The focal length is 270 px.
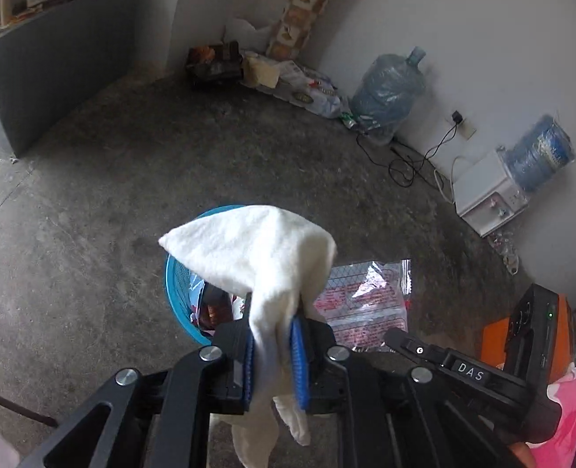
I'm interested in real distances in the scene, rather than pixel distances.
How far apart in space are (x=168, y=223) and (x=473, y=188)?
4.642ft

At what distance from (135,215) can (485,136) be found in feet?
5.25

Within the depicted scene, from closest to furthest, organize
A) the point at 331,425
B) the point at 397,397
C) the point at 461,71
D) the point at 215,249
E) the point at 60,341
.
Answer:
the point at 397,397, the point at 215,249, the point at 60,341, the point at 331,425, the point at 461,71

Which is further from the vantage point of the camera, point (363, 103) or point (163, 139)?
point (363, 103)

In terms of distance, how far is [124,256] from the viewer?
1.799ft

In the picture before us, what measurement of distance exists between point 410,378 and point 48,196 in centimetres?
81.7

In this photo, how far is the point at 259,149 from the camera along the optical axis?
0.88 meters

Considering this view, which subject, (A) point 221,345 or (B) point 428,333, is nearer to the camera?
(A) point 221,345

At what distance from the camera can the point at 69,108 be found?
0.62 m

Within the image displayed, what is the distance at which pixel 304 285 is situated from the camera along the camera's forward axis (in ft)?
0.33

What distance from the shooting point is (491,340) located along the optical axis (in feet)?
2.94

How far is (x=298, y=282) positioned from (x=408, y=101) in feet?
3.96

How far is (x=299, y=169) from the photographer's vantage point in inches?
35.57

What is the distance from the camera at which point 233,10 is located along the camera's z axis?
934 mm

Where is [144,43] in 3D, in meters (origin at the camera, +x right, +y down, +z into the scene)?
(-0.563, -0.783, 0.783)

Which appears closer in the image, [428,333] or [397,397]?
[397,397]

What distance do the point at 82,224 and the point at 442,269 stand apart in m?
1.25

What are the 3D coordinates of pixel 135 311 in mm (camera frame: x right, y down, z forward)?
(-329, 168, 507)

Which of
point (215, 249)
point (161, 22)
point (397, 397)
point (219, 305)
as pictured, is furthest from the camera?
point (161, 22)

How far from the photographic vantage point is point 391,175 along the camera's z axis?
1120mm

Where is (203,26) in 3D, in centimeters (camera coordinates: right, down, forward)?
(-33.8, -88.9, 86.9)

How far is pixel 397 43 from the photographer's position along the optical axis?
3.183 feet
